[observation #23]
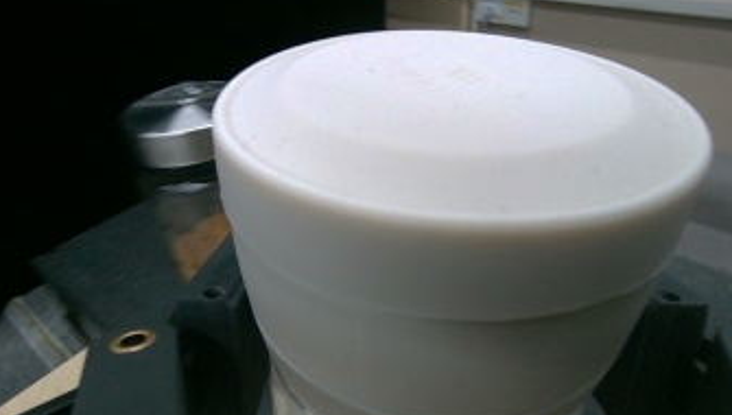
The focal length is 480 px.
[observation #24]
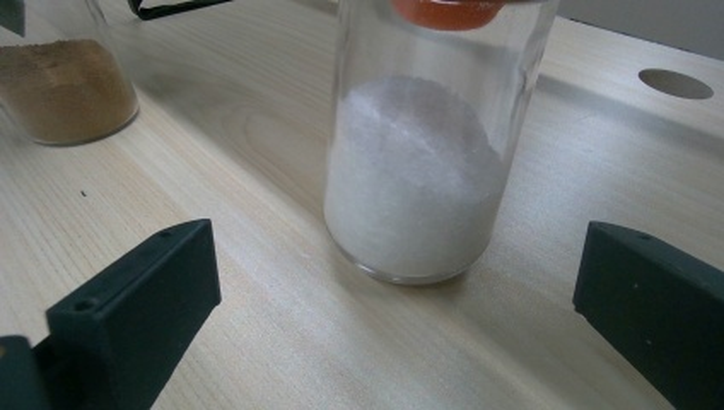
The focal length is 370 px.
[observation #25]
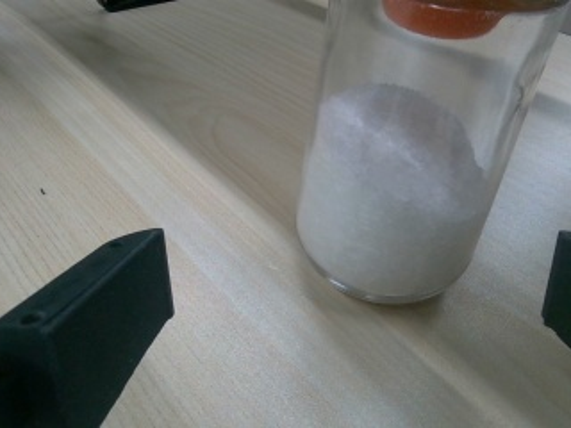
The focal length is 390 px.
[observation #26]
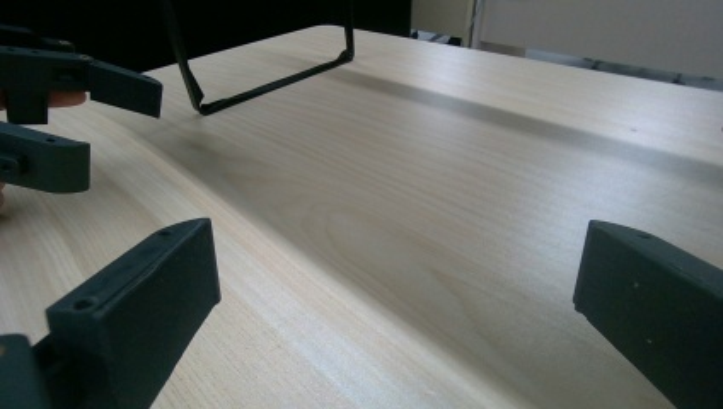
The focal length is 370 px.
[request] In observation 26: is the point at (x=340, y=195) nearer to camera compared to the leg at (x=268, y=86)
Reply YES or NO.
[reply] YES
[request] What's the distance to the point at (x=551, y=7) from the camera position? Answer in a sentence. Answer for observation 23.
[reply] The depth at the point at (x=551, y=7) is 1.51 meters.
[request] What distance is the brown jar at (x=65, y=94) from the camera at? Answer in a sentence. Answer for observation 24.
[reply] The brown jar at (x=65, y=94) sits 0.16 meters from the camera.
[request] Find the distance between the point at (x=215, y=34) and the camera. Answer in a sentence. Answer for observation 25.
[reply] By my estimate, the point at (x=215, y=34) is 0.26 meters from the camera.
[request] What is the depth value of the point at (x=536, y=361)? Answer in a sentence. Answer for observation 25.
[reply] The z-distance from the camera to the point at (x=536, y=361) is 0.11 meters.
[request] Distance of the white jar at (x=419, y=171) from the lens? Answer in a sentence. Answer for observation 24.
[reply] The estimated depth of the white jar at (x=419, y=171) from the camera is 0.10 meters.
